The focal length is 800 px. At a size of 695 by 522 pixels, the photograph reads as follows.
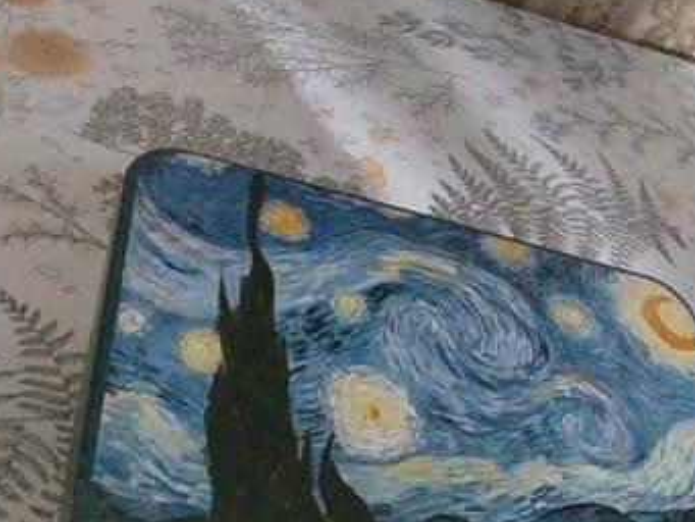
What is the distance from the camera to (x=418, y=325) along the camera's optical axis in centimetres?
19.8

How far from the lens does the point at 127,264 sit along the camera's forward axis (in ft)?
0.569

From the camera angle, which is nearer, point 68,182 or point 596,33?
point 68,182

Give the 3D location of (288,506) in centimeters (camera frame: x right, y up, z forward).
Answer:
(-1.2, -4.8, 15.3)

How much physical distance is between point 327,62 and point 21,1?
142 millimetres

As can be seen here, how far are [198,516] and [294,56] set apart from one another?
0.925ft

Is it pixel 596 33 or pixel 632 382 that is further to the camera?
pixel 596 33

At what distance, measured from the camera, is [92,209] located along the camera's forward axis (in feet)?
0.908

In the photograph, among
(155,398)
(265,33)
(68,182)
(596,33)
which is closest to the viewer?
(155,398)

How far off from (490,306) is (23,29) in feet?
0.745

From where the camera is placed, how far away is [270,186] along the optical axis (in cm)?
20.7

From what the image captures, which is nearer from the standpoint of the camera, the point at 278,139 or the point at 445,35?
the point at 278,139

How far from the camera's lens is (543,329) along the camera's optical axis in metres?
0.216

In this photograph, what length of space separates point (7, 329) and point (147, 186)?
0.263ft

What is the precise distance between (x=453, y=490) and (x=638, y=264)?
25.6 centimetres

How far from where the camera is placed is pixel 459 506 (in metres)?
0.170

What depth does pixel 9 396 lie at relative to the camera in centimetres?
22.0

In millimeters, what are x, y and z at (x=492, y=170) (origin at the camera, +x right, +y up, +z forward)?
(68, 43, 393)

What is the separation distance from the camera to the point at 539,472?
185 mm

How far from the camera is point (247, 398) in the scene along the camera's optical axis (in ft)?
0.540

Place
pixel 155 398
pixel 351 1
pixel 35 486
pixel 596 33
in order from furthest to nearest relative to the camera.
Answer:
pixel 596 33 > pixel 351 1 > pixel 35 486 > pixel 155 398

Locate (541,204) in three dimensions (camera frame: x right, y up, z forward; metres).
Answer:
(0.091, 0.026, 0.392)

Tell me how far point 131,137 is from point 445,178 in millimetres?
145
